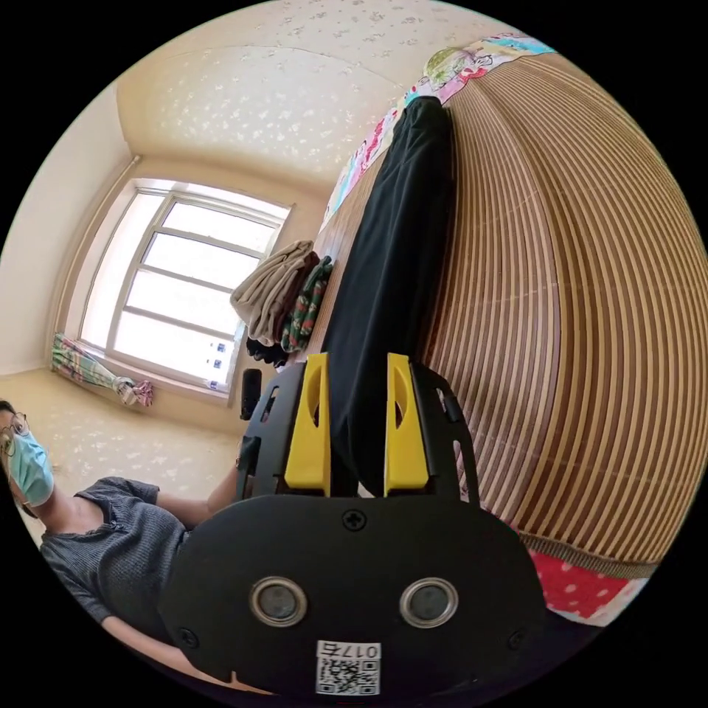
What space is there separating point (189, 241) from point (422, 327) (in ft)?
7.107

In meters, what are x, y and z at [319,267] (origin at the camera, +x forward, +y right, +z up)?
(0.553, -0.100, 0.271)

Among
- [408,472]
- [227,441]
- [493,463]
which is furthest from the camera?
[227,441]

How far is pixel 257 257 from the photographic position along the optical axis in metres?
1.539

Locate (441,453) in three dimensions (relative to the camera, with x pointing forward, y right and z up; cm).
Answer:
(6.6, 3.1, -3.3)

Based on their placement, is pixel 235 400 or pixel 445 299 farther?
pixel 235 400

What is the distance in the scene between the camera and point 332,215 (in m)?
0.865

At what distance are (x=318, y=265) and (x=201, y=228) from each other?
1760 mm

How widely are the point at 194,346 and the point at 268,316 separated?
1338mm

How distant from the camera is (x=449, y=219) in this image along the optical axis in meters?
0.179

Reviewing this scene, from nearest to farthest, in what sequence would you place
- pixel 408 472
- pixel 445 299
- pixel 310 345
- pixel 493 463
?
pixel 408 472 → pixel 493 463 → pixel 445 299 → pixel 310 345

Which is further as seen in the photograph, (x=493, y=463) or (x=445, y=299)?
(x=445, y=299)

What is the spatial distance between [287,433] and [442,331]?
5.61 inches

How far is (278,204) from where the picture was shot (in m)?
1.406

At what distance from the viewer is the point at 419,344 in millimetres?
186

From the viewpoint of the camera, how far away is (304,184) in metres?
1.363

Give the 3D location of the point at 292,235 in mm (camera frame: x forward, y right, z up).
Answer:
(1483, -515, 1044)

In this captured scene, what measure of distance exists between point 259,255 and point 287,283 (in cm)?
133.8

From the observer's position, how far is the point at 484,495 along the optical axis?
0.094 m

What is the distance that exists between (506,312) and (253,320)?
0.616 meters

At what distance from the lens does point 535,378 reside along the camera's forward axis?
0.292 feet

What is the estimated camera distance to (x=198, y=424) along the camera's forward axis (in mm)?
1333

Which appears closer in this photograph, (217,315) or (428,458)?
(428,458)
